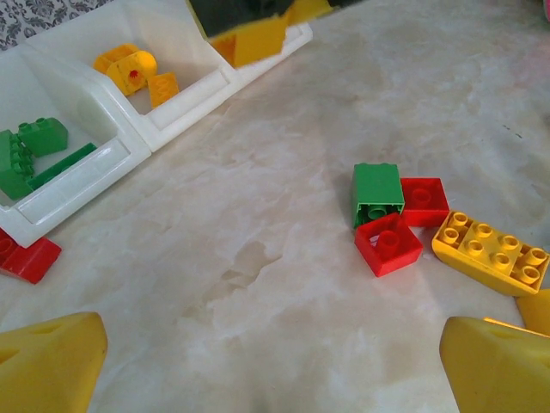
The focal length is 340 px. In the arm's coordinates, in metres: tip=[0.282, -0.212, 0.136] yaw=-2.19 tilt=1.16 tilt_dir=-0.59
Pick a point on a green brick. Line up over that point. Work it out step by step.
Green brick: at (376, 193)
Spot straight below the gripper: below the picture
Offset right in the picture ≈ 0.068 m
Offset up in the picture ≈ 0.128 m
Picture right, in the arm's axes = (cos(yaw), sin(yaw)) = (cos(-2.19), sin(-2.19)) = (-0.580, -0.814)
Picture up, in the arm's axes = (-sin(yaw), cos(yaw)) = (0.814, -0.580)
Move = offset right × picture right + offset up × picture up = 0.068 × (-0.580, -0.814) + 0.128 × (0.814, -0.580) = (0.065, -0.130) m
New position = tip + move = (0.282, -0.212) + (0.065, -0.130) = (0.347, -0.342) m
Distance to move = √(0.065² + (-0.130)²) = 0.145 m
Lined up before the move (within 0.02 m)? 0.145 ≥ 0.02, so no
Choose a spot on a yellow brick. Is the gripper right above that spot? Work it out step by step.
Yellow brick: at (490, 249)
Spot straight below the gripper: below the picture
Offset right in the picture ≈ 0.135 m
Offset up in the picture ≈ 0.086 m
Picture right, in the arm's axes = (cos(yaw), sin(yaw)) = (cos(-2.19), sin(-2.19)) = (-0.580, -0.814)
Picture up, in the arm's axes = (-sin(yaw), cos(yaw)) = (0.814, -0.580)
Move = offset right × picture right + offset up × picture up = 0.135 × (-0.580, -0.814) + 0.086 × (0.814, -0.580) = (-0.008, -0.160) m
New position = tip + move = (0.282, -0.212) + (-0.008, -0.160) = (0.274, -0.372) m
Distance to move = √((-0.008)² + (-0.160)²) = 0.160 m
Lined up (within 0.02 m)? 0.160 ≥ 0.02, so no
